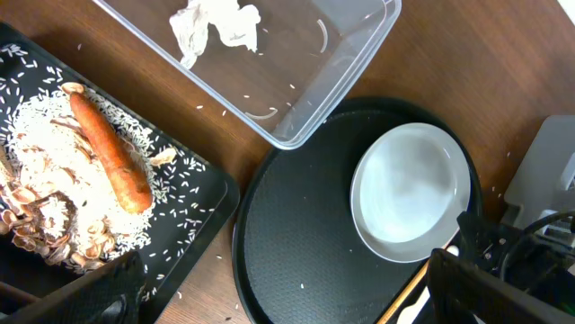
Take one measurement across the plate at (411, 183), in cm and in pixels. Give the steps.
True size ≈ 18.6 cm
Edge pixels: (382, 256), (437, 128)
Size in pixels = sqrt((437 - 382)^2 + (256 - 128)^2) = 139 px
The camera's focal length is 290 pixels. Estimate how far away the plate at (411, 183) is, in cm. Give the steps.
Distance from the camera = focal length * true size / size in pixels = 290 * 18.6 / 139 = 38.8 cm
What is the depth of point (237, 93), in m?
0.328
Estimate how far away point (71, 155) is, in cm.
27.7
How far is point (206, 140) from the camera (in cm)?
32.5
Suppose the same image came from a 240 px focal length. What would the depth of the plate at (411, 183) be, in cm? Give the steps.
Distance from the camera = focal length * true size / size in pixels = 240 * 18.6 / 139 = 32.1 cm
